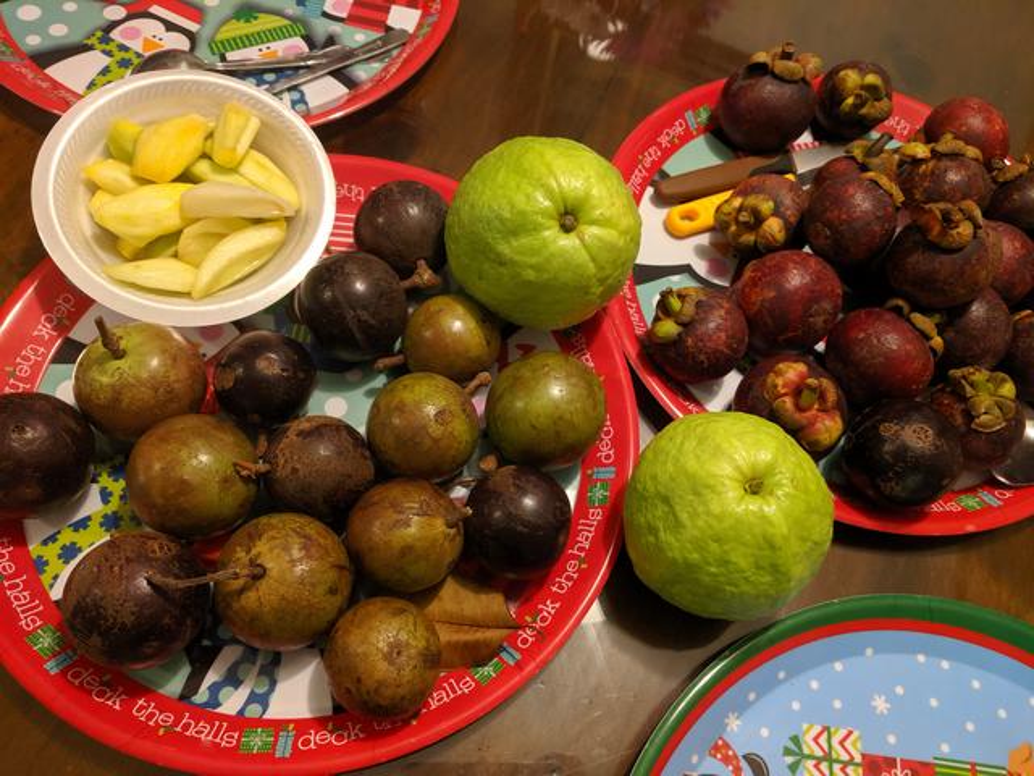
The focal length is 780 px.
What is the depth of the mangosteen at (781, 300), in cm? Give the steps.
Endpoints: (732, 292), (844, 292)
Physical size ≈ 6.5 cm
Apparent size = 844 − 732 = 112 px
Depth = focal length × physical size ÷ apparent size = 780 × 6.5 ÷ 112 = 45.3 cm
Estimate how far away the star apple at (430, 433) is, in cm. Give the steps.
Endpoints: (365, 427), (480, 427)
Physical size ≈ 5.9 cm
Apparent size = 480 − 365 = 115 px
Depth = focal length × physical size ÷ apparent size = 780 × 5.9 ÷ 115 = 40.0 cm
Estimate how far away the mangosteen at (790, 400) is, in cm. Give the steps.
Endpoints: (743, 377), (842, 438)
Physical size ≈ 6.3 cm
Apparent size = √((842 − 743)² + (438 − 377)²) = 116 px
Depth = focal length × physical size ÷ apparent size = 780 × 6.3 ÷ 116 = 42.4 cm
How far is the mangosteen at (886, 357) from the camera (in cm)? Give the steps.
Endpoints: (824, 357), (934, 357)
Physical size ≈ 6.3 cm
Apparent size = 934 − 824 = 110 px
Depth = focal length × physical size ÷ apparent size = 780 × 6.3 ÷ 110 = 44.7 cm
